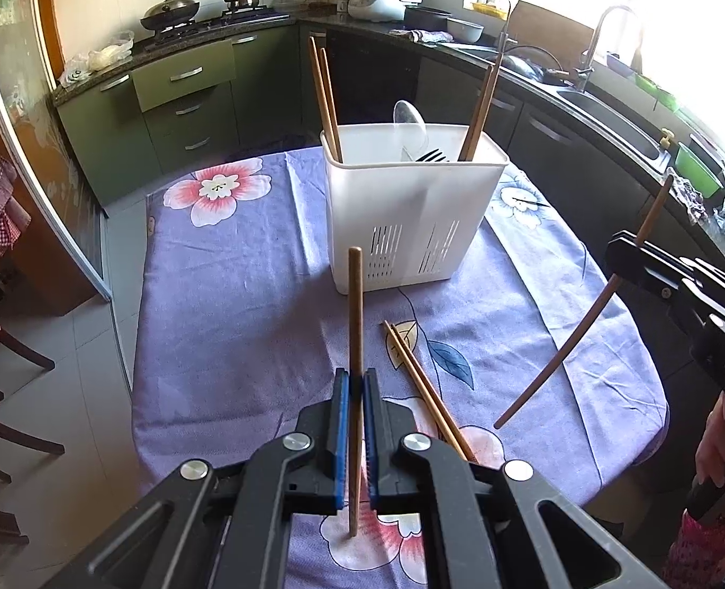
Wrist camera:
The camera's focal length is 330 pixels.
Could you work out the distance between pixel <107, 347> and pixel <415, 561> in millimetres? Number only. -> 1312
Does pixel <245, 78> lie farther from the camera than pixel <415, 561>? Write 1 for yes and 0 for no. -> 1
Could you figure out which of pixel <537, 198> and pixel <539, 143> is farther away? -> pixel <539, 143>
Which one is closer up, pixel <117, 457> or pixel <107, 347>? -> pixel <117, 457>
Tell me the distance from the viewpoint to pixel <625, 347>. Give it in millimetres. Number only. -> 317
